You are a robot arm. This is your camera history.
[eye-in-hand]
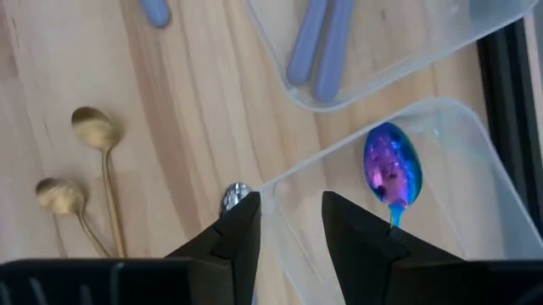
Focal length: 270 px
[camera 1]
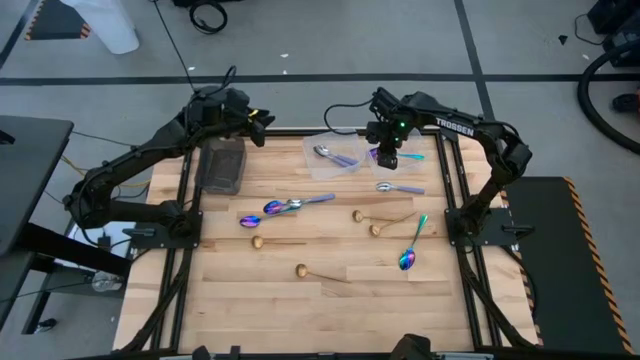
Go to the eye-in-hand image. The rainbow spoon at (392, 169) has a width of 4.1 centimetres.
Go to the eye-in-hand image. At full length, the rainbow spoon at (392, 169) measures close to 6.4 centimetres.
